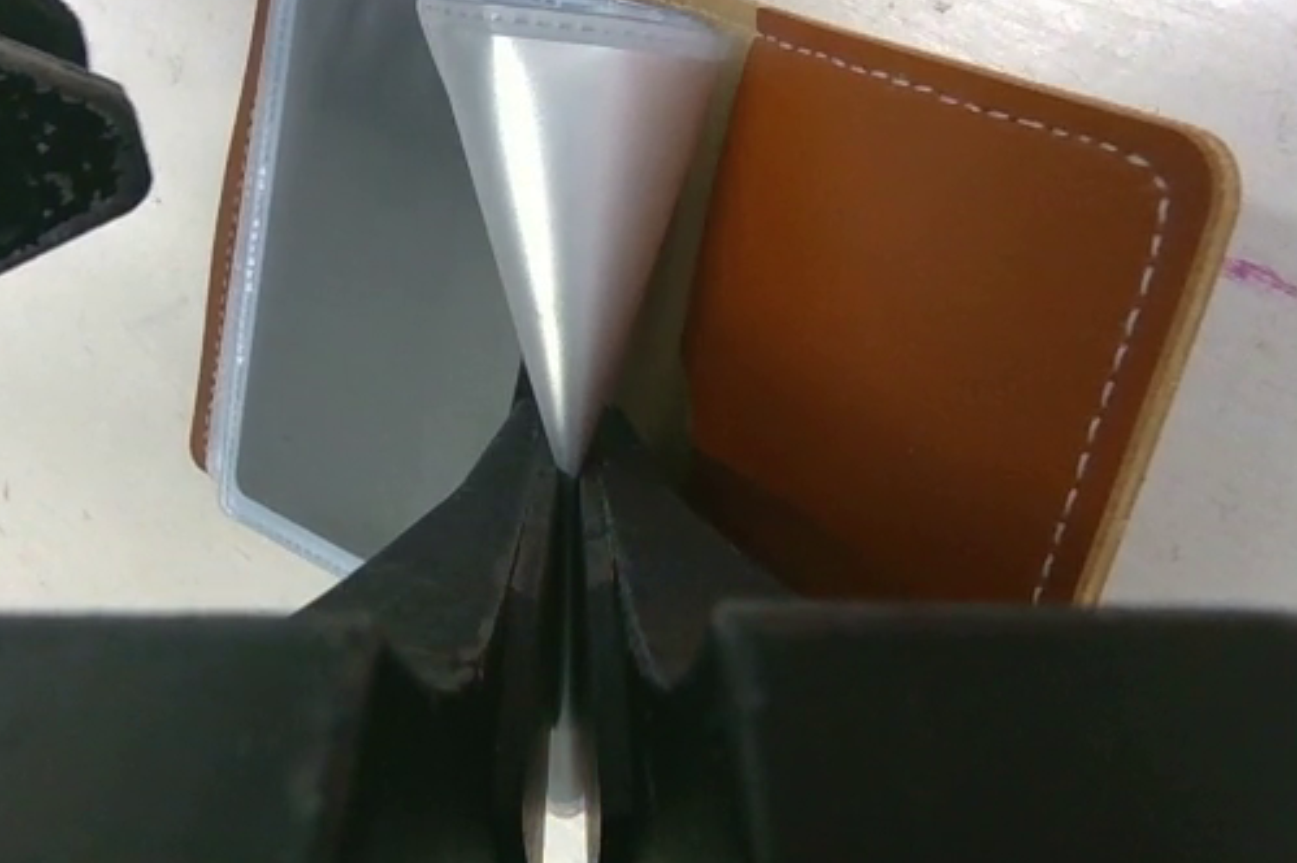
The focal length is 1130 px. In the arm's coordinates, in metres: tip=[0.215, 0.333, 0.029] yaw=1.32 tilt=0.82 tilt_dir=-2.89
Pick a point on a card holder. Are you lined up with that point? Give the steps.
Card holder: at (929, 347)
Going straight down, the gripper lands at: (638, 387)
Error right in the picture ≈ 0.047 m
Error up in the picture ≈ 0.017 m
Picture right, in the arm's axes = (cos(yaw), sin(yaw)) = (cos(1.32), sin(1.32)) = (0.248, 0.969)
Picture up, in the arm's axes = (-sin(yaw), cos(yaw)) = (-0.969, 0.248)
Move = error right * picture right + error up * picture up = 0.047 * (0.248, 0.969) + 0.017 * (-0.969, 0.248) = (-0.005, 0.050) m
Goal = tip + move = (0.215, 0.333) + (-0.005, 0.050) = (0.210, 0.383) m
Length of the move = sqrt((-0.005)^2 + 0.050^2) = 0.050 m
Lined up (within 0.02 m)? 0.050 >= 0.02, so no
